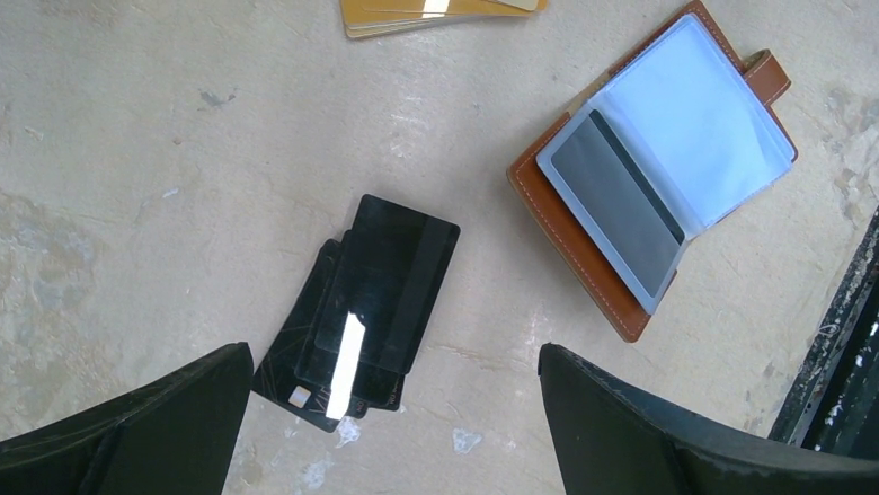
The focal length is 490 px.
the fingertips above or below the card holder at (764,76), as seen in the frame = below
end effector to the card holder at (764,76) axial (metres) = 0.158
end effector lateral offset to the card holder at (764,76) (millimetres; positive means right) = 185
